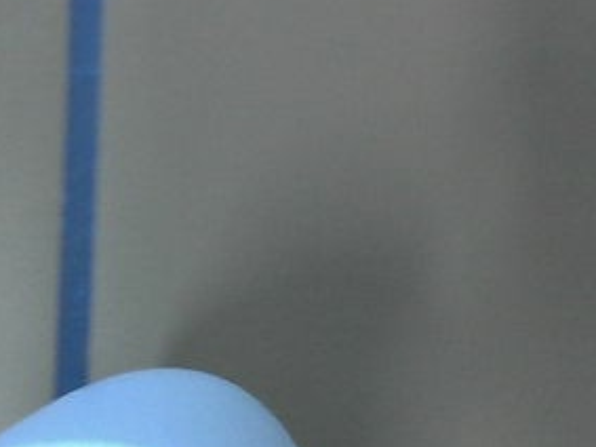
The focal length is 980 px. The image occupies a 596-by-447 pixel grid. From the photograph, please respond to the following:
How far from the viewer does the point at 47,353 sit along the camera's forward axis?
0.28 meters

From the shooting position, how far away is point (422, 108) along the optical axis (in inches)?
11.60

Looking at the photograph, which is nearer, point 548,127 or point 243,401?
point 243,401

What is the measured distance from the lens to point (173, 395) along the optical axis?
0.19 meters

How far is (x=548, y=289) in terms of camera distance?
29.7 centimetres

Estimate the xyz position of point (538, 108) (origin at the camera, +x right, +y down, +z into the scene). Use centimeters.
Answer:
(7.1, -3.4, 29.7)

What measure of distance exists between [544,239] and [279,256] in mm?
80

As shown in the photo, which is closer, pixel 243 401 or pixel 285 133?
pixel 243 401

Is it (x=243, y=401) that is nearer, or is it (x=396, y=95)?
(x=243, y=401)

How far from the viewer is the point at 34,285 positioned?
11.23 inches

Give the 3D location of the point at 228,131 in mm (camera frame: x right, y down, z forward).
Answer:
(-21, -27, 290)

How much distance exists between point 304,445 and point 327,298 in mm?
45

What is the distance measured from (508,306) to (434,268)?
25mm

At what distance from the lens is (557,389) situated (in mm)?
296

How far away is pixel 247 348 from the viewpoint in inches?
11.41

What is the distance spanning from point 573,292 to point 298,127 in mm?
97

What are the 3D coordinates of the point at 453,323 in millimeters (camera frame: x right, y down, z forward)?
(47, 30, 294)

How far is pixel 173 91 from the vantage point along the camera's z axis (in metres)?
0.29

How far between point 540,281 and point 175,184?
0.11 metres

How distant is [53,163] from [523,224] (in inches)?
5.53

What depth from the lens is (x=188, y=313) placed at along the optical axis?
0.947ft
